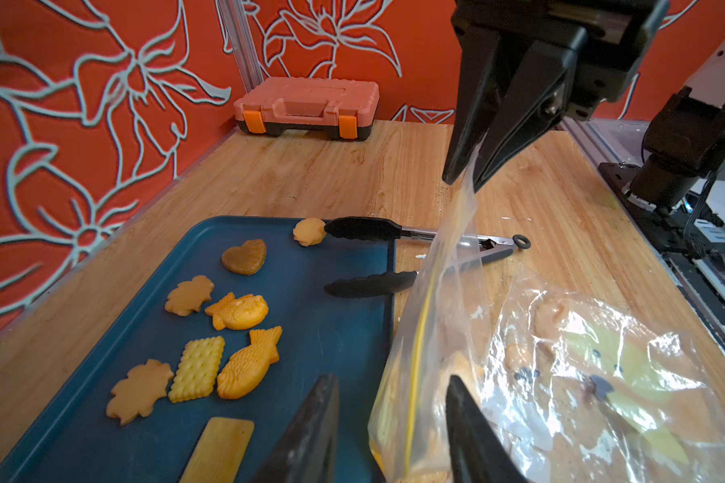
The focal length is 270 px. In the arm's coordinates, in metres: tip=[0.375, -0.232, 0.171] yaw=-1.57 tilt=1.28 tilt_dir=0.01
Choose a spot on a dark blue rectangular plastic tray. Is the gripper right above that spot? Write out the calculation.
Dark blue rectangular plastic tray: pixel (76, 447)
Where the gripper would land: (398, 468)
Offset right in the image ≈ -0.241 m
Offset up in the image ≈ 0.012 m
Image right, in the arm's axes = (cos(yaw), sin(yaw)) = (cos(-1.57), sin(-1.57)) = (0.001, -1.000)
Image up, in the arm's axes = (-sin(yaw), cos(yaw)) = (1.000, 0.001)
Move = offset right · image right + offset up · image up = -0.241 · (0.001, -1.000) + 0.012 · (1.000, 0.001) = (0.012, 0.241) m
Goal = tip + move = (0.375, -0.232) + (0.012, 0.241) = (0.387, 0.009) m
Distance to move = √(0.012² + 0.241²) = 0.241 m
Lined up (within 0.02 m)? 0.241 ≥ 0.02, so no
